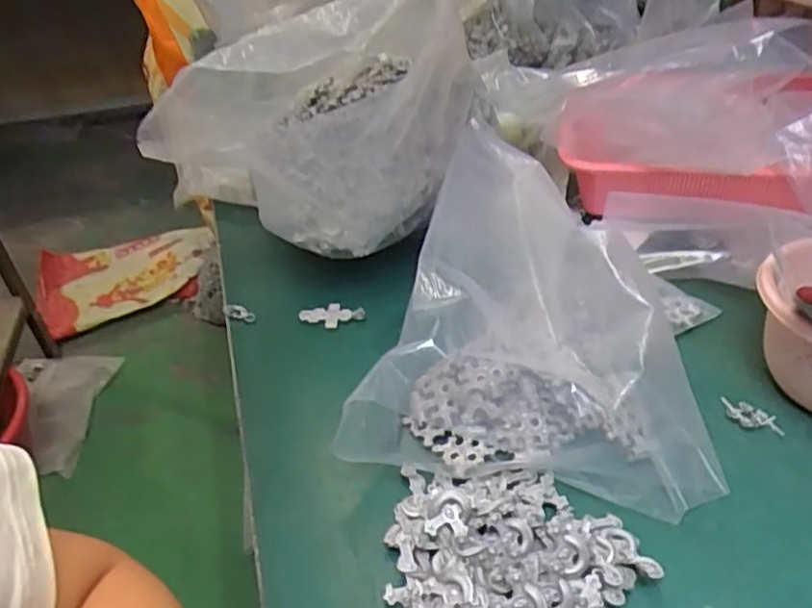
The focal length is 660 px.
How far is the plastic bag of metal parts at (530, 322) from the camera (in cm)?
51.6
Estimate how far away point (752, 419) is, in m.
0.475
